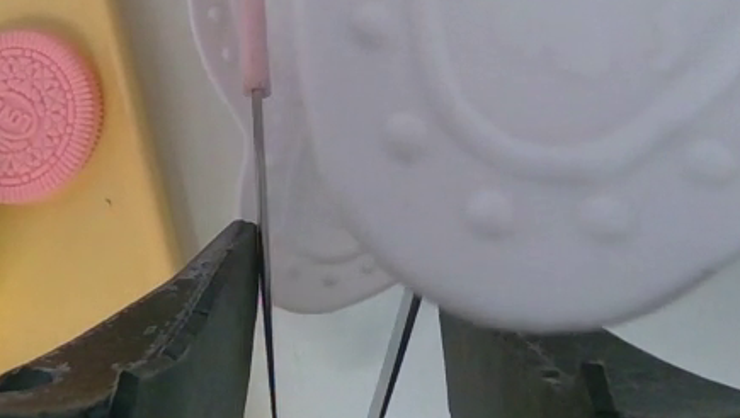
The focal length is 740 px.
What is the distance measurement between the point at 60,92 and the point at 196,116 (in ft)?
0.113

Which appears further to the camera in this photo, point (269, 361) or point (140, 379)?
point (269, 361)

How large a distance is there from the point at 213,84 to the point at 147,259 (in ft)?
0.155

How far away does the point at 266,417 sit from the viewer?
0.184 metres

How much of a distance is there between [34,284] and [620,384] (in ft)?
0.523

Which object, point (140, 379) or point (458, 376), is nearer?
point (140, 379)

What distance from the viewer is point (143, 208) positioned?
0.610 feet

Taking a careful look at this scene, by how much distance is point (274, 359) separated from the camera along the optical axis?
7.26 inches

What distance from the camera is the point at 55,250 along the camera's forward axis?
188 millimetres

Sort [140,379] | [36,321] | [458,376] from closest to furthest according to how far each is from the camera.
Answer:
1. [140,379]
2. [458,376]
3. [36,321]

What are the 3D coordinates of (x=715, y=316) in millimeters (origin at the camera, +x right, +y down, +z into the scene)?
(81, 25, 175)

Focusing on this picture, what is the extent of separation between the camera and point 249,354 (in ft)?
0.430

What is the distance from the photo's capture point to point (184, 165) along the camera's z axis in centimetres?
18.5

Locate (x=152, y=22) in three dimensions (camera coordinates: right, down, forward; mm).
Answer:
(-56, -48, 185)

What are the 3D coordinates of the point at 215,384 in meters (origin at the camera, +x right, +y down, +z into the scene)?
(-0.021, 0.023, 0.100)

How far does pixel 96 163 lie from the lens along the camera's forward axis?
0.613 feet

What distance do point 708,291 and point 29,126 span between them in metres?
0.170

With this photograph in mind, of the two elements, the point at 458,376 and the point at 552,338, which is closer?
the point at 552,338

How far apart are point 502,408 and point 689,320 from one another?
0.103 m

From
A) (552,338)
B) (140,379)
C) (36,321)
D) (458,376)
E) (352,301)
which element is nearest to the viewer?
(140,379)

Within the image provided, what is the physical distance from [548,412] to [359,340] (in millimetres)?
114

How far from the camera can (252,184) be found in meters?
0.177

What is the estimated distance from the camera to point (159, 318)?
0.309ft
